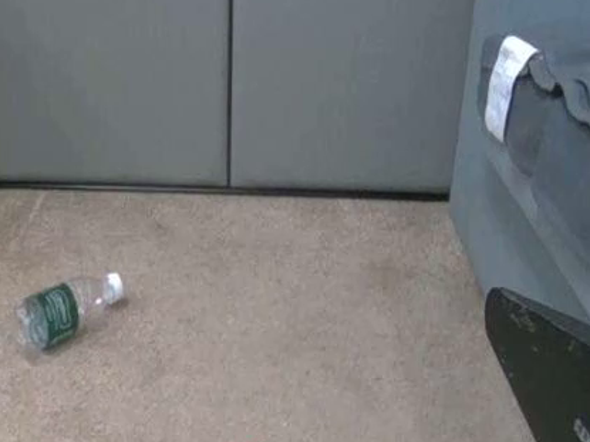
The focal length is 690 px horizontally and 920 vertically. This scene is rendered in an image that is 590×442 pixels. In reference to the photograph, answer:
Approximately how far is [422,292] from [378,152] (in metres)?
0.288

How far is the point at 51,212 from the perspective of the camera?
47.18 inches

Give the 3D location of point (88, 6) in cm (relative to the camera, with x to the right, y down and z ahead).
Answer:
(-36.3, -28.5, 120.1)

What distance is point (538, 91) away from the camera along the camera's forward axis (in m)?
0.820

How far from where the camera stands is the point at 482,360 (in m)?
0.966

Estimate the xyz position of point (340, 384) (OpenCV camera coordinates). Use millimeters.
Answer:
(55, 157, 900)

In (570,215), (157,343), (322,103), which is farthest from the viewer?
(322,103)

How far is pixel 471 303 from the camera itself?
1075 millimetres

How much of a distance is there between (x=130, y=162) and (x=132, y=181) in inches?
1.09

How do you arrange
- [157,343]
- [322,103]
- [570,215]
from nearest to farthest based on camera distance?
[570,215] → [157,343] → [322,103]

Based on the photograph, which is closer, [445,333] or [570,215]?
[570,215]

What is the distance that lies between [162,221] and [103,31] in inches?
10.84

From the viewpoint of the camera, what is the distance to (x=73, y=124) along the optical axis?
4.148ft

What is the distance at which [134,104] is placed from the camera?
1.260 meters

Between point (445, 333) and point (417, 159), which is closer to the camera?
point (445, 333)

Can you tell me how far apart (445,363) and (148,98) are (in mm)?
635

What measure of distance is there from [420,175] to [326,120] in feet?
0.617

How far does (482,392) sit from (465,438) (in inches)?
3.20

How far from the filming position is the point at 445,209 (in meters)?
1.297

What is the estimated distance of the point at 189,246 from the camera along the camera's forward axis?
3.755 ft

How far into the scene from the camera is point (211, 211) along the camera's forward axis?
1250 mm

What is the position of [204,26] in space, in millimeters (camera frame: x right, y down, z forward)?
(-162, -254, 1224)
